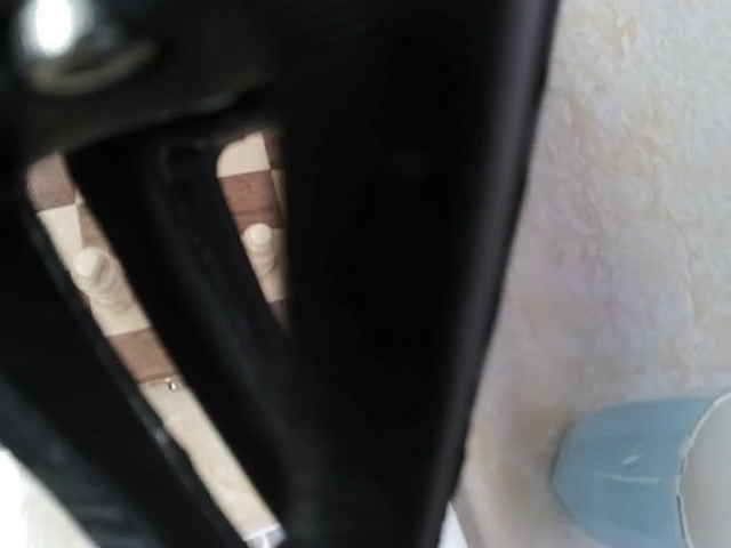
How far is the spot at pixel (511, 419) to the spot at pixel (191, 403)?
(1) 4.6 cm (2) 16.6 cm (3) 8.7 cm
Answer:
2
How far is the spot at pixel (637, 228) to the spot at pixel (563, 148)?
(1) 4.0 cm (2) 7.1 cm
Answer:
2
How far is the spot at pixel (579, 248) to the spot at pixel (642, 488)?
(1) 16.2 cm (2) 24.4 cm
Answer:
1
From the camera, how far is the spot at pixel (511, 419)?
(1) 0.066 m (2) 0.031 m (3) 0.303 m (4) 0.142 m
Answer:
3
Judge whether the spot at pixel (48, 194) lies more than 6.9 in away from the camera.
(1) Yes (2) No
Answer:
1
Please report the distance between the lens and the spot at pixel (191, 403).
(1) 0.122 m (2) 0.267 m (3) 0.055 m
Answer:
2
